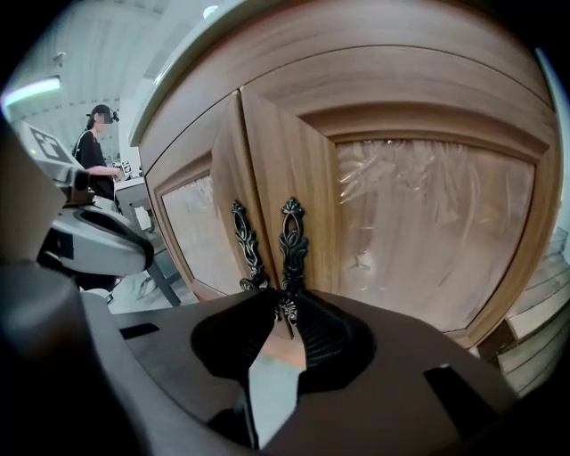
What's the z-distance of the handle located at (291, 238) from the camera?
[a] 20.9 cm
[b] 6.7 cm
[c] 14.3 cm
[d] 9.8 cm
[d] 9.8 cm
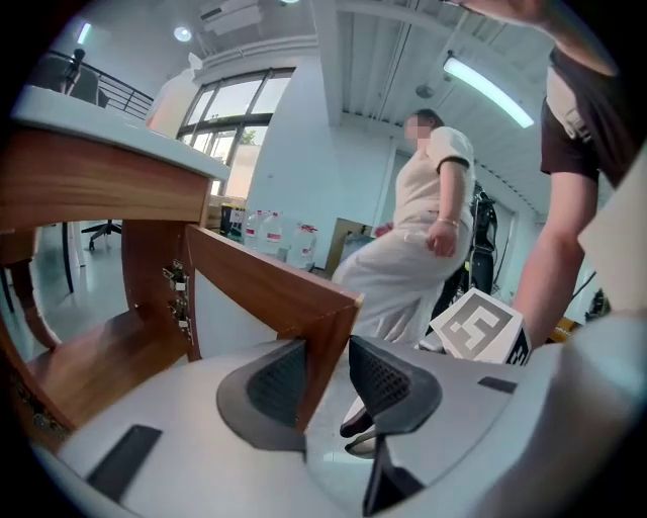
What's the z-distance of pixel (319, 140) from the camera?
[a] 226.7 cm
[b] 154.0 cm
[a] 226.7 cm
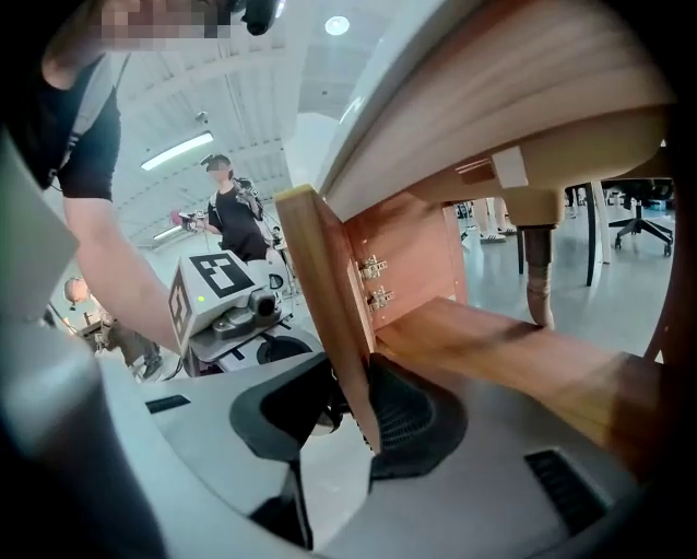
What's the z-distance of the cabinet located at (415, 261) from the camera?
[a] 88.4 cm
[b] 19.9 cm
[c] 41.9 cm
[c] 41.9 cm
